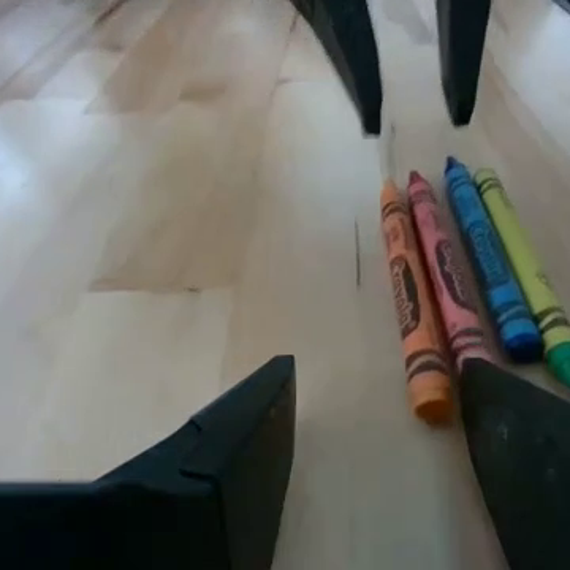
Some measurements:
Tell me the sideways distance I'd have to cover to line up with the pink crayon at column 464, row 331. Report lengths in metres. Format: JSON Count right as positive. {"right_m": 0.021}
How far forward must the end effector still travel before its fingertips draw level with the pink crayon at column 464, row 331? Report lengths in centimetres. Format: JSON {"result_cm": 1.4}
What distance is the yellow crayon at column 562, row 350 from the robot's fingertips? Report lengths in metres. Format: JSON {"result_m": 0.042}
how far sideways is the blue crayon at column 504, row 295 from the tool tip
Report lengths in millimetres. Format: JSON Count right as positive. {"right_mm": 32}
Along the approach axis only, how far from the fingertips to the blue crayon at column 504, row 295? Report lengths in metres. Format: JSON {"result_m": 0.023}
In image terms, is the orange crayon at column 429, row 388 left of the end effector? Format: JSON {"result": false}
